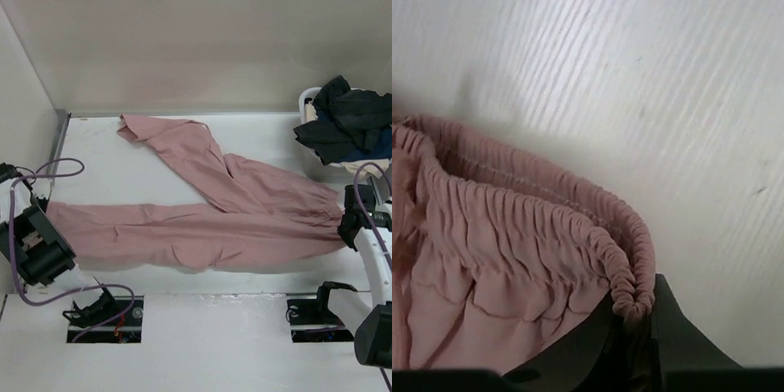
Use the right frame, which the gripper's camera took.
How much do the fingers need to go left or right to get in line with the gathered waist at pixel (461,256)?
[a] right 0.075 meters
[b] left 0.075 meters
[b]
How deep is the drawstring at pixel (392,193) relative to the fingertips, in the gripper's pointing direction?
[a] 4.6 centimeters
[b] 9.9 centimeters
[a]
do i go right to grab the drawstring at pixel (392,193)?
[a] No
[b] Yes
[a]
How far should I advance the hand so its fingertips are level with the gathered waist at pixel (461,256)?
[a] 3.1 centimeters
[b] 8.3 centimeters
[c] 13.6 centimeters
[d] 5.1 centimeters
[a]
